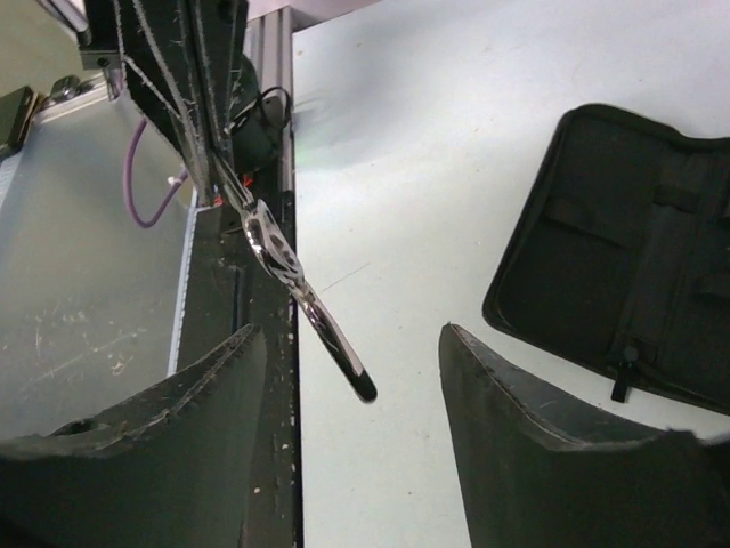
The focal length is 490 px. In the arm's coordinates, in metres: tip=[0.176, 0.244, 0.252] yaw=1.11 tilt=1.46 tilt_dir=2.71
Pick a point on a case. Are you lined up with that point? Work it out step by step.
Case: pixel (664, 282)
Going straight down, the gripper lands at: (451, 477)
Error right in the picture ~ 0.168 m
Error up in the picture ~ 0.120 m
Picture right, in the arm's axes = (cos(yaw), sin(yaw)) = (cos(1.11), sin(1.11)) = (0.445, 0.896)
Picture up, in the arm's axes = (-sin(yaw), cos(yaw)) = (-0.896, 0.445)
Move = error right * picture right + error up * picture up = 0.168 * (0.445, 0.896) + 0.120 * (-0.896, 0.445) = (-0.033, 0.204) m
Target = tip + move = (0.176, 0.244) + (-0.033, 0.204) = (0.143, 0.448) m
Length of the move = sqrt((-0.033)**2 + 0.204**2) = 0.207 m
Lined up (within 0.02 m)? 0.207 >= 0.02, so no
